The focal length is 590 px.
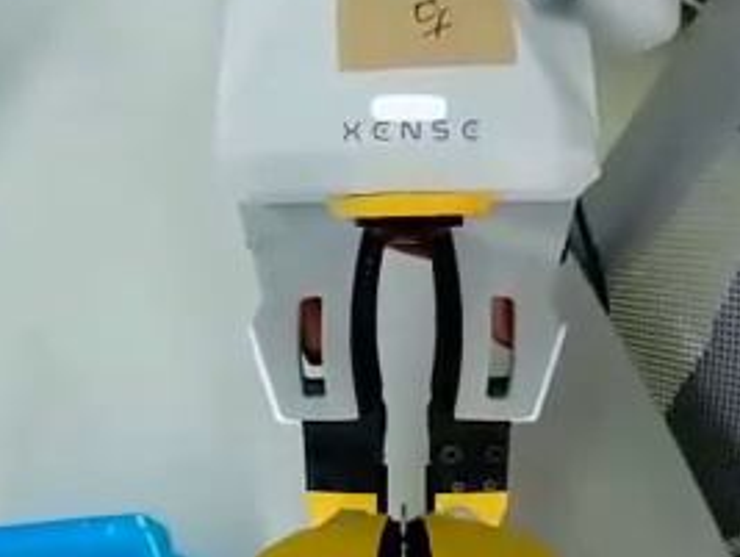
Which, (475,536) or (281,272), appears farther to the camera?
(281,272)

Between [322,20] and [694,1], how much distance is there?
7.380 feet

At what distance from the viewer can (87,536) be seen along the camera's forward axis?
17.0cm

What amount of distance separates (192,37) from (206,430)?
366 mm

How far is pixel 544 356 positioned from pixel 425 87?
9.7cm

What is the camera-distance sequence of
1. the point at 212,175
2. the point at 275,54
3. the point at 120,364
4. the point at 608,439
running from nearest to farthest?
1. the point at 275,54
2. the point at 608,439
3. the point at 120,364
4. the point at 212,175

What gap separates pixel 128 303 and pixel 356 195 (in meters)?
0.24

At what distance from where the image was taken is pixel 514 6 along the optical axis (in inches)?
3.01

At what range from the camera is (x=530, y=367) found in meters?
0.15

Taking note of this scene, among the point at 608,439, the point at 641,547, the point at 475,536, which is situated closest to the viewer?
the point at 475,536

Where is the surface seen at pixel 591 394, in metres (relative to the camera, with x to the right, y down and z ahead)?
(0.099, 0.053, 0.246)

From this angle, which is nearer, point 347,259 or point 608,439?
point 347,259

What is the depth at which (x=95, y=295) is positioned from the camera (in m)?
0.30

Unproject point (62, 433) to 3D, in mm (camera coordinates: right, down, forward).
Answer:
(-148, 76, 248)

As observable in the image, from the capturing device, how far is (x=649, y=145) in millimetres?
264

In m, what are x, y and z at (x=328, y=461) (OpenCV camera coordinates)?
(-0.012, 0.051, 0.157)

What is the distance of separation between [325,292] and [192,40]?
407 mm

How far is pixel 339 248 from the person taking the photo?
5.82 inches

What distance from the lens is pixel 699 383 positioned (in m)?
0.26

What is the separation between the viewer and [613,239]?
29.4 cm

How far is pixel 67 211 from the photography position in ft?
1.12

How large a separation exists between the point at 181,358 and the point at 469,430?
166mm

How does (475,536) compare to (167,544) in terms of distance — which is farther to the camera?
(167,544)
